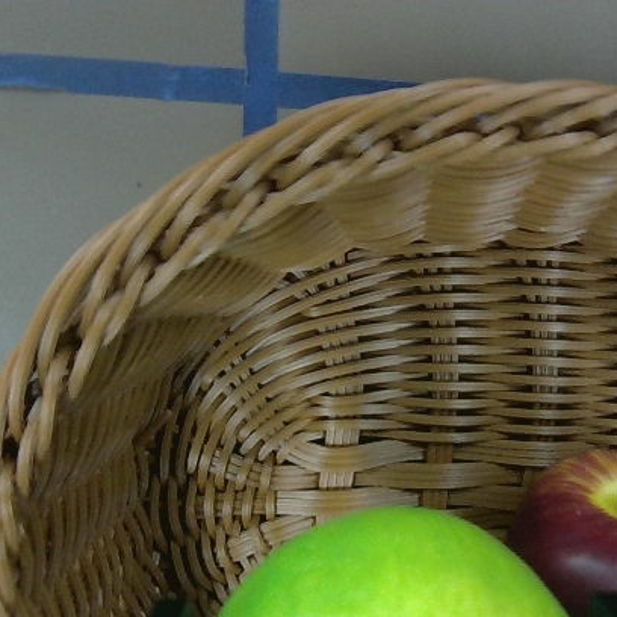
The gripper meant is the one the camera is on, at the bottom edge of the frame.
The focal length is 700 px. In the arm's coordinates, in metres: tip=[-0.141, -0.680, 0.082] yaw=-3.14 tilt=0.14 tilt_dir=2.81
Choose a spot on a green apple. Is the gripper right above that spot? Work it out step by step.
Green apple: at (396, 616)
Going straight down, the gripper lands at: (343, 510)
Offset right in the image ≈ -0.004 m
Offset up in the image ≈ 0.017 m, ignoring height (the point only appears below the landing spot because of the viewpoint)
Image right, in the arm's axes = (cos(yaw), sin(yaw)) = (cos(-3.14), sin(-3.14)) = (-1.000, -0.002)
Image up, in the arm's axes = (-sin(yaw), cos(yaw)) = (0.002, -1.000)
Move = offset right * image right + offset up * image up = -0.004 * (-1.000, -0.002) + 0.017 * (0.002, -1.000) = (0.004, -0.017) m
New position = tip + move = (-0.141, -0.680) + (0.004, -0.017) = (-0.137, -0.697) m
Length of the move = sqrt(0.004^2 + (-0.017)^2) = 0.017 m
Lined up (within 0.02 m)? 0.017 < 0.02, so yes
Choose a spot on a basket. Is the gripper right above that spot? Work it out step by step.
Basket: at (430, 291)
Going straight down, the gripper lands at: (343, 510)
Offset right in the image ≈ 0.028 m
Offset up in the image ≈ 0.070 m
Image right, in the arm's axes = (cos(yaw), sin(yaw)) = (cos(-3.14), sin(-3.14)) = (-1.000, -0.002)
Image up, in the arm's axes = (-sin(yaw), cos(yaw)) = (0.002, -1.000)
Move = offset right * image right + offset up * image up = 0.028 * (-1.000, -0.002) + 0.070 * (0.002, -1.000) = (-0.028, -0.070) m
New position = tip + move = (-0.141, -0.680) + (-0.028, -0.070) = (-0.169, -0.750) m
Length of the move = sqrt((-0.028)^2 + (-0.070)^2) = 0.075 m
Lined up (within 0.02 m)? 0.075 >= 0.02, so no
